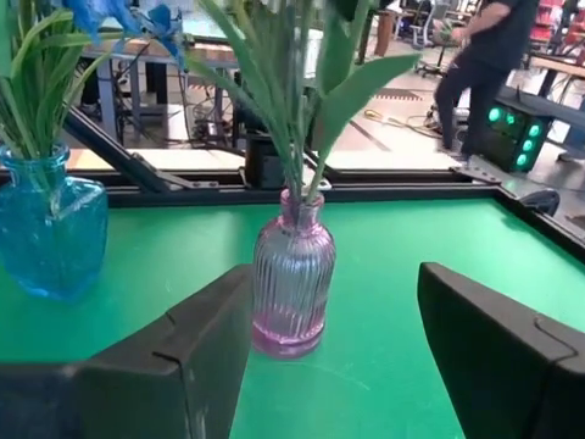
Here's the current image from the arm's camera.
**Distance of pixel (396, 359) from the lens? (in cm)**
Around 32.1 cm.

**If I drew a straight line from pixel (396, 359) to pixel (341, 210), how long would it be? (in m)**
That's roughly 0.244 m.

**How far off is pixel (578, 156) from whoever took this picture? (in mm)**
Around 3171 mm.

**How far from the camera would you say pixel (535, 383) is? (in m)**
It's about 0.061 m away.

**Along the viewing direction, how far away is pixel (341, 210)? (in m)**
0.528 m from the camera.

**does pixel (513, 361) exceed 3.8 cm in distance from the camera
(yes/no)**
yes

